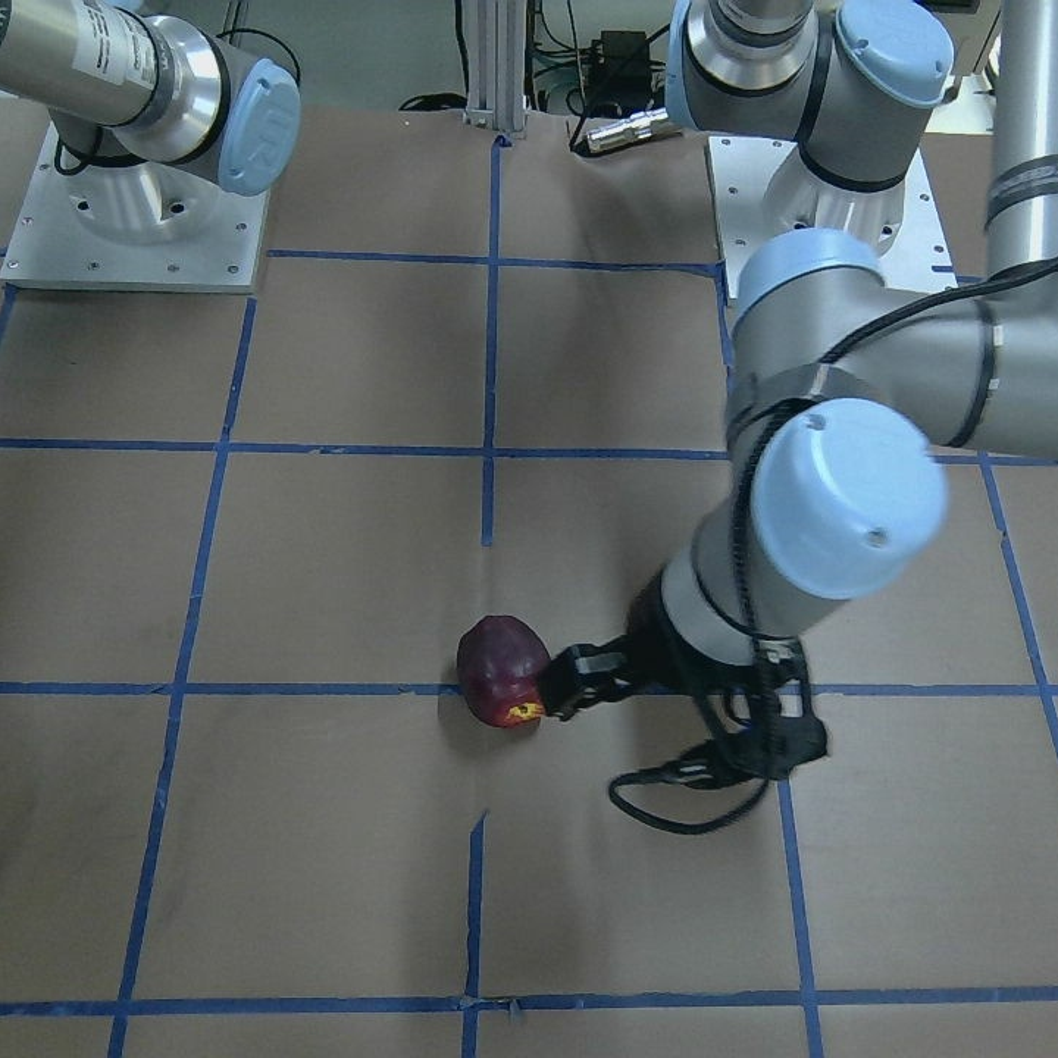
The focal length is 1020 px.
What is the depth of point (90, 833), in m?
0.780
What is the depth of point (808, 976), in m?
0.753
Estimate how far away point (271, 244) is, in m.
1.090
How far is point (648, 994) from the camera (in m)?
0.742
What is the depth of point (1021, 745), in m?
0.855
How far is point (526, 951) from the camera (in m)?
0.754
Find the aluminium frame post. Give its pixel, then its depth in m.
(495, 28), 1.086 m
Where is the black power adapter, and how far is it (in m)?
(619, 69), 2.232 m
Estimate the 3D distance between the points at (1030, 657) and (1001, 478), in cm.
18.7
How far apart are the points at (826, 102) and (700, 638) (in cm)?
64.4
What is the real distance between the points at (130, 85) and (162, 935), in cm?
63.1
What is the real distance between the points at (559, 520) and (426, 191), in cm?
44.7
